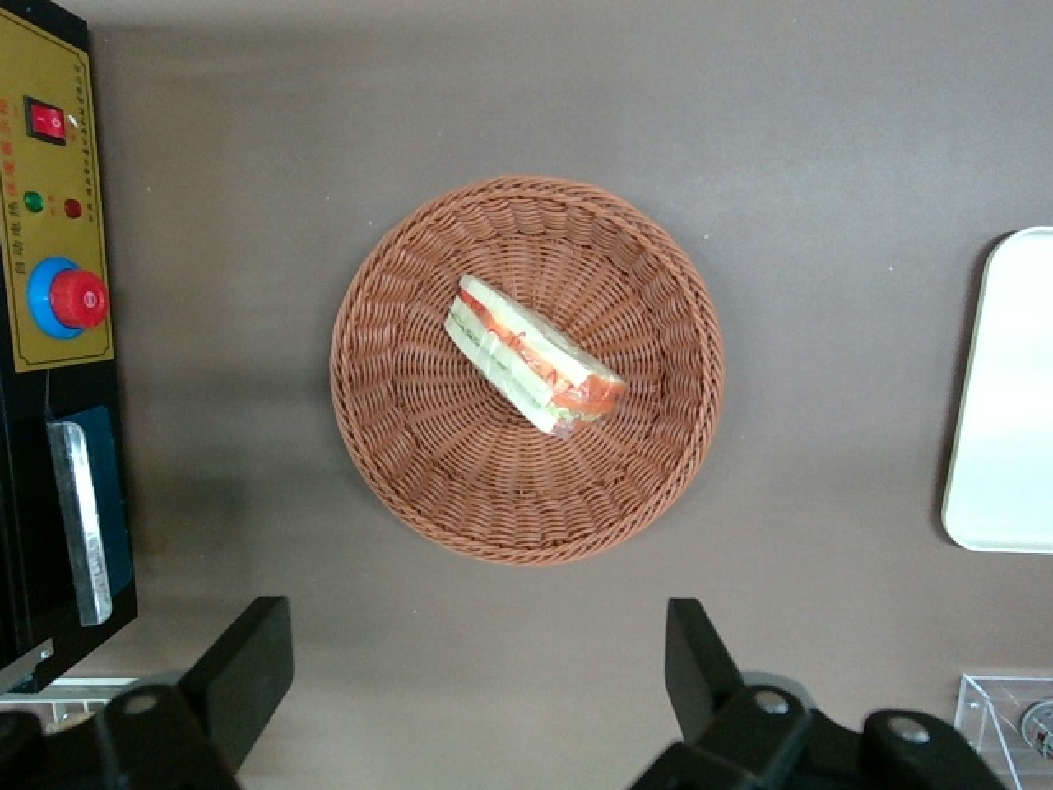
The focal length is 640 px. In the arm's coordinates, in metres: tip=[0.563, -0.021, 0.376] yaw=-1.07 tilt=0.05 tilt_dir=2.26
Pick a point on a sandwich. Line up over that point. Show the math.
Sandwich: pixel (535, 356)
Spot straight below the gripper: (529, 416)
Error right in the picture ≈ 0.003 m
Error up in the picture ≈ 0.037 m
Picture right, in the arm's axes = (cos(yaw), sin(yaw)) = (cos(-1.07), sin(-1.07)) = (0.480, -0.877)
Picture up, in the arm's axes = (-sin(yaw), cos(yaw)) = (0.877, 0.480)
Move = error right × picture right + error up × picture up = 0.003 × (0.480, -0.877) + 0.037 × (0.877, 0.480) = (0.034, 0.015) m
Goal = tip + move = (0.563, -0.021) + (0.034, 0.015) = (0.597, -0.006) m
Length of the move = √(0.034² + 0.015²) = 0.037 m
Lined up already (within 0.02 m)? 0.037 ≥ 0.02, so no
